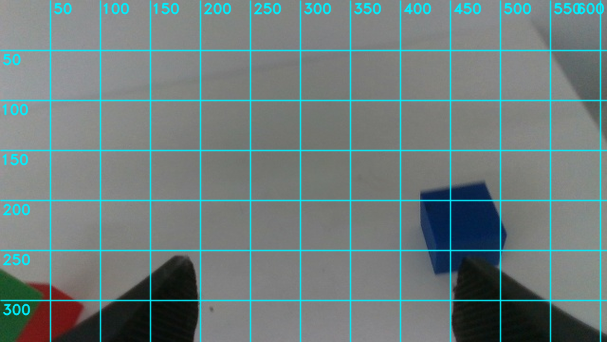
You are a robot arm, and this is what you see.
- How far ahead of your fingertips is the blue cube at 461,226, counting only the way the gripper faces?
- 7.3in.
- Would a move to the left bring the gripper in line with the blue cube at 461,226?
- No.
